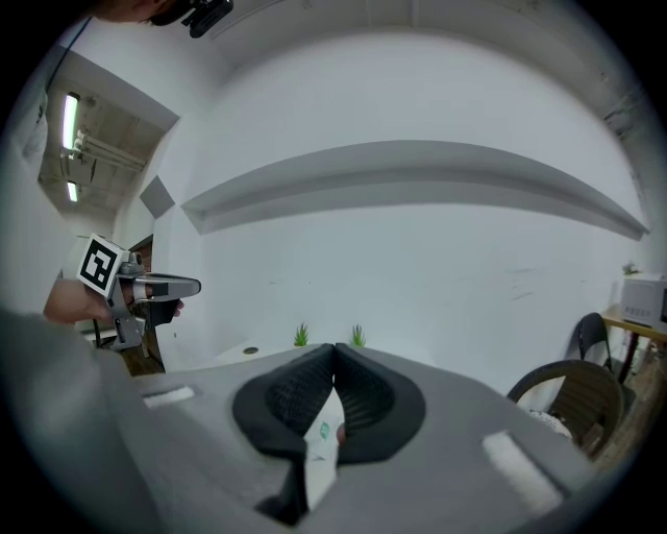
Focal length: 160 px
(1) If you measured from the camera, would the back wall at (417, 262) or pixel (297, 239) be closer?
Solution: The back wall at (417, 262).
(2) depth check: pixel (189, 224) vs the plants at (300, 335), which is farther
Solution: Pixel (189, 224).
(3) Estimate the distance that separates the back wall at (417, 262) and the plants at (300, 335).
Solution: 51.3 cm.
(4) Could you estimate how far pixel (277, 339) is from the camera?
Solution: 64.9 cm.
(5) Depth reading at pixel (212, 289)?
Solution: 77.0 cm.
